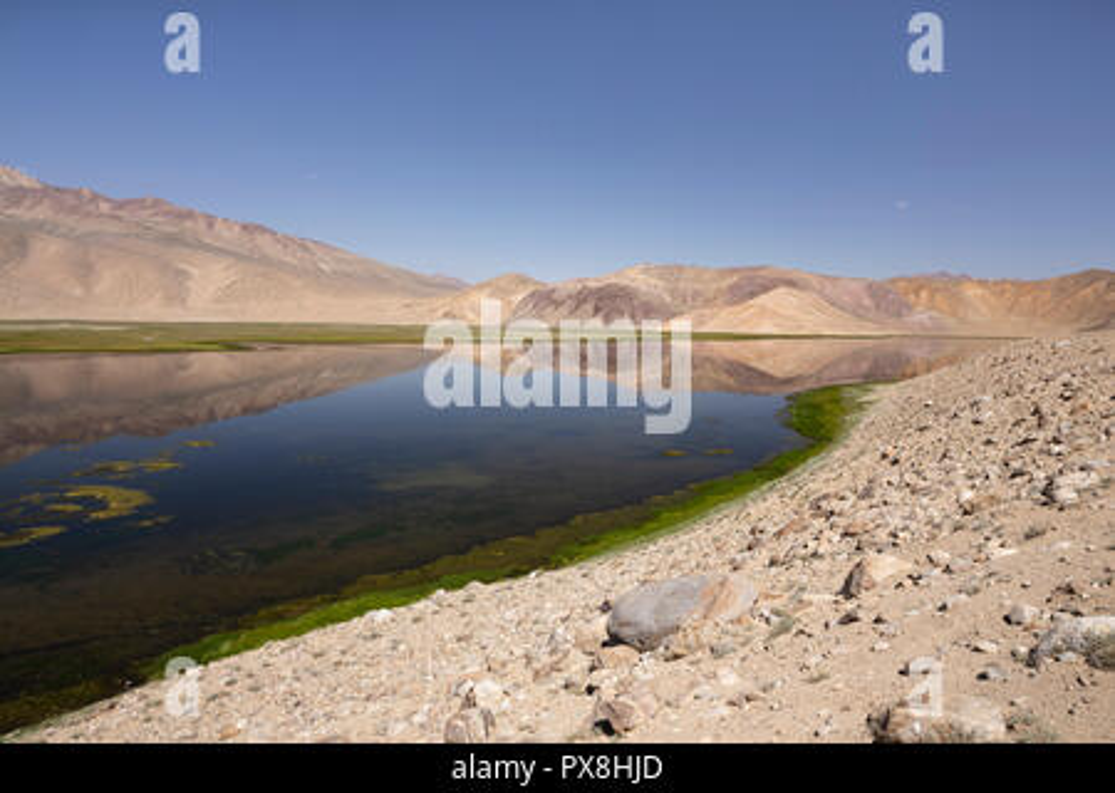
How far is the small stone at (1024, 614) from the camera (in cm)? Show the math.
Edges: (1004, 613), (1040, 618)
Real size ≈ 37.0 cm
Apparent size = √((1040 − 1004)² + (618 − 613)²) = 36 px
Focal length ≈ 610 px
Distance from the camera = focal length × real size ÷ apparent size = 610 × 37.0 ÷ 36 = 626.9 cm
